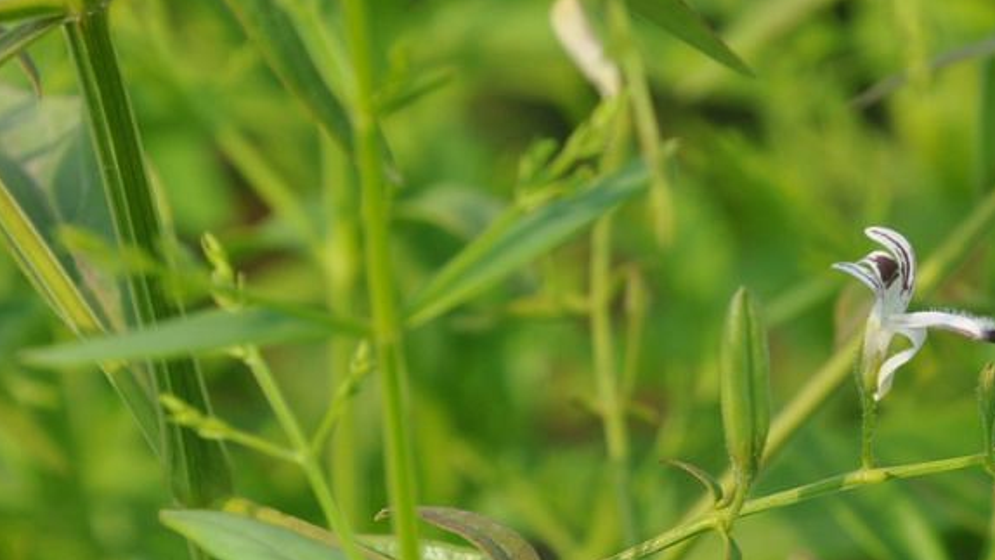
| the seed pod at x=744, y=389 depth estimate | 28 centimetres |
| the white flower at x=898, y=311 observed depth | 29 centimetres |
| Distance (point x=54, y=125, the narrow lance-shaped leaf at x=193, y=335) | 10 centimetres |
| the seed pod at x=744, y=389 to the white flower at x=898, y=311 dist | 2 centimetres |
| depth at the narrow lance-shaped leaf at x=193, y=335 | 24 centimetres |
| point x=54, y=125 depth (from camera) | 33 centimetres |
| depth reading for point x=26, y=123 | 33 centimetres |
